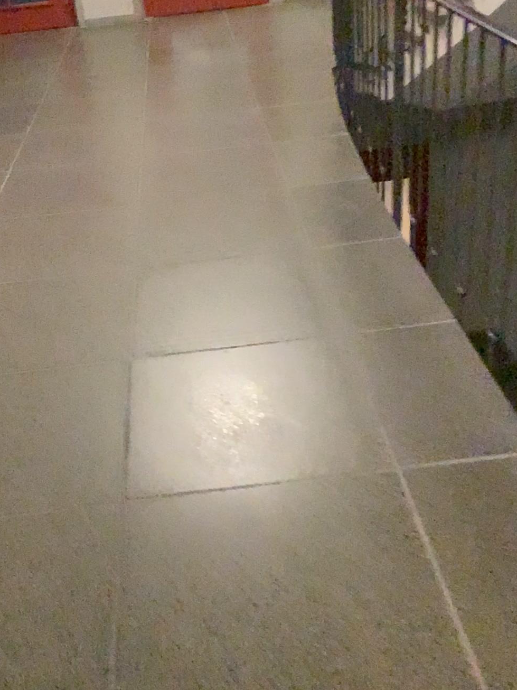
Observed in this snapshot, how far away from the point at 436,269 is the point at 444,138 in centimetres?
44

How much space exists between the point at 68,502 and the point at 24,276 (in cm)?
139

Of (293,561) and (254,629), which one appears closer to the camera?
(254,629)

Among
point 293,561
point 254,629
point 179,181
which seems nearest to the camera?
point 254,629

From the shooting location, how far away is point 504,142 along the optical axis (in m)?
2.20

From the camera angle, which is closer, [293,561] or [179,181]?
[293,561]

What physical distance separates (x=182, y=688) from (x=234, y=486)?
580 mm

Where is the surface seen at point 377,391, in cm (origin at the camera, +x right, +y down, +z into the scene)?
(33, 13, 239)

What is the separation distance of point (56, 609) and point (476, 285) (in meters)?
1.49

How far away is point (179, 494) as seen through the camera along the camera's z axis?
2.07m

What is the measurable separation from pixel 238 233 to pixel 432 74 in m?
1.05

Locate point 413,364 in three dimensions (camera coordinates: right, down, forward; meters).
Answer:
(0.45, 0.06, 2.49)

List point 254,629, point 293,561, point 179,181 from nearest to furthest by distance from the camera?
point 254,629 < point 293,561 < point 179,181

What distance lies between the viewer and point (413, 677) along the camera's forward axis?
1586mm

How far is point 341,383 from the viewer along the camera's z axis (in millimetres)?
2436

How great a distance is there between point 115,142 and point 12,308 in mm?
1919

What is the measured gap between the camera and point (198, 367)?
2.56 m

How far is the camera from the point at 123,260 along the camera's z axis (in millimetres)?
3278

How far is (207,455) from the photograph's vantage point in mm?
2204

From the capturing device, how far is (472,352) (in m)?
2.51

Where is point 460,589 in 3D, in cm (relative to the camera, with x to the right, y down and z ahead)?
(42, 51, 176)

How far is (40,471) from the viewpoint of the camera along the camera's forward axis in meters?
2.20
